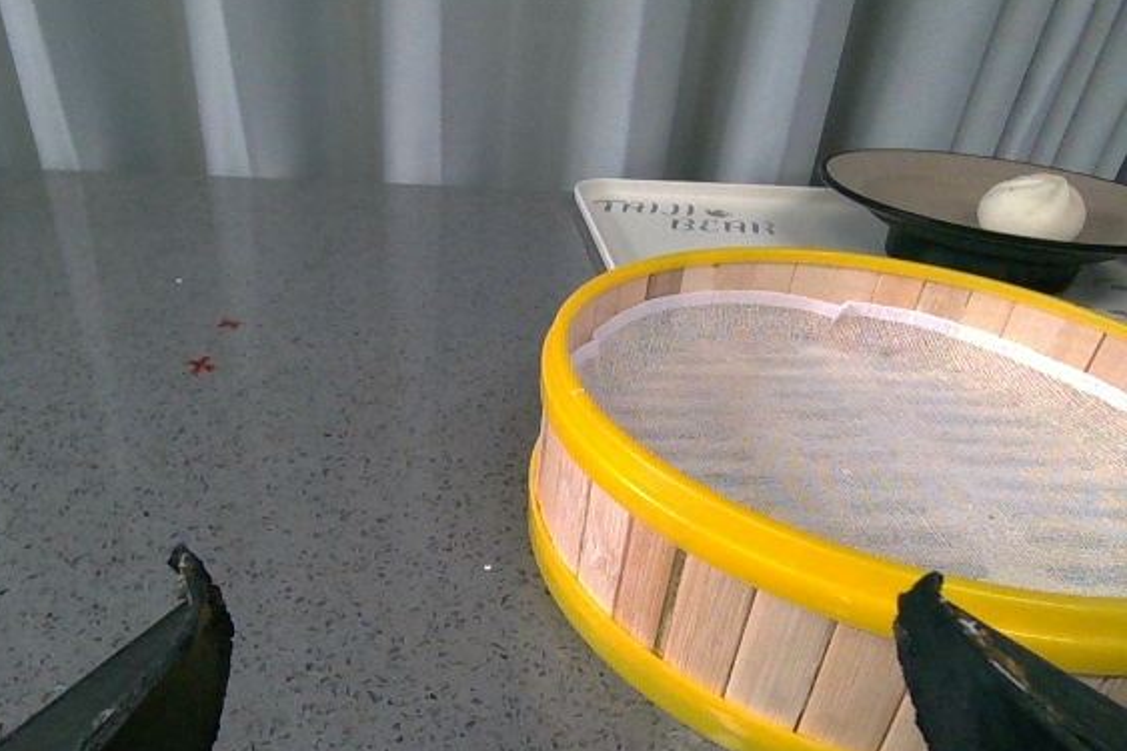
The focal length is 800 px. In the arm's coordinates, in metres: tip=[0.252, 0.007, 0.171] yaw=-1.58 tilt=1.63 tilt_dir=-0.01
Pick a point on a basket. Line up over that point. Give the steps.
Basket: at (685, 579)
Spot straight below the gripper: below the picture
Gap right in the picture ~ 0.040 m
Gap up in the picture ~ 0.076 m
Picture right, in the arm's axes = (cos(yaw), sin(yaw)) = (cos(-1.58), sin(-1.58)) = (-0.009, -1.000)
Picture up, in the arm's axes = (-sin(yaw), cos(yaw)) = (1.000, -0.009)
Move = gap right * picture right + gap up * picture up = 0.040 * (-0.009, -1.000) + 0.076 * (1.000, -0.009) = (0.076, -0.041) m
Target = tip + move = (0.252, 0.007) + (0.076, -0.041) = (0.328, -0.034) m
Length of the move = sqrt(0.076**2 + (-0.041)**2) = 0.086 m
Already lined up (within 0.02 m)? 0.086 >= 0.02, so no
